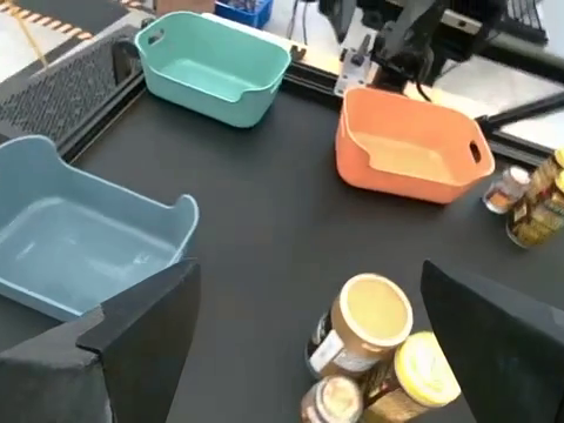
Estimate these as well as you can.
Point 125,337 appears at a camera distance of 6.6cm.
Point 331,403 appears at a camera distance of 28.9cm.
Point 94,82 appears at a camera distance of 100.6cm.
Point 119,175 appears at a camera distance of 46.1cm.
Point 347,72 appears at a camera distance of 69.4cm.
